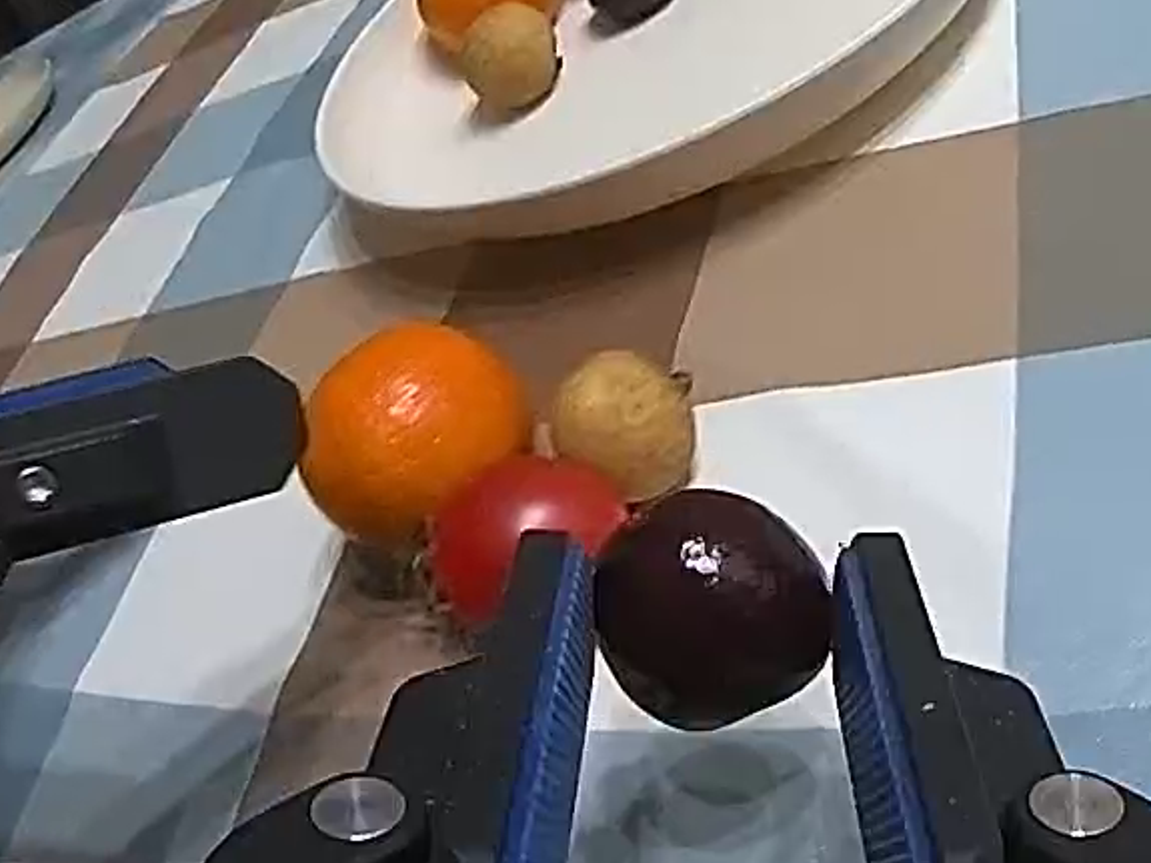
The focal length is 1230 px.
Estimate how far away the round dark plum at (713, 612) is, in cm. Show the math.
Physical size ≈ 2.6 cm
Edge pixels: (656, 497), (762, 710)
Size in pixels = √((762 - 656)² + (710 - 497)²) = 238 px
Depth = focal length × physical size / size in pixels = 1230 × 2.6 / 238 = 13.4 cm
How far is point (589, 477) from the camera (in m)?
0.19
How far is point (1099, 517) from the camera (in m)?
0.17
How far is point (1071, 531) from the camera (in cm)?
17.0
